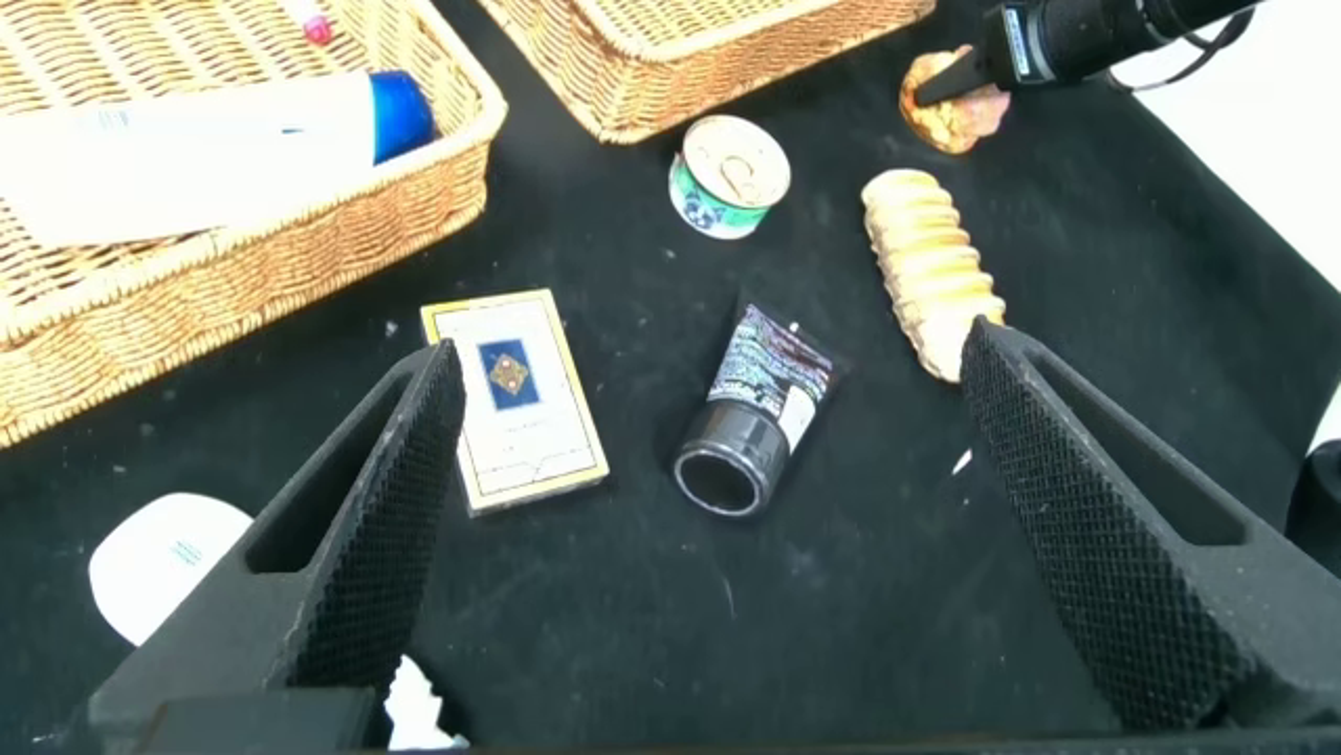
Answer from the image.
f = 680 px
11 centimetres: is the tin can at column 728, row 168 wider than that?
Nope

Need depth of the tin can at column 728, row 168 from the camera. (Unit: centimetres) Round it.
Maybe 38 centimetres.

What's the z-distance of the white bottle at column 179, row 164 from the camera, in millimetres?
Maybe 272 millimetres.

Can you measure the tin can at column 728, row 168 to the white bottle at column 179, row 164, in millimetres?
257 millimetres or so.

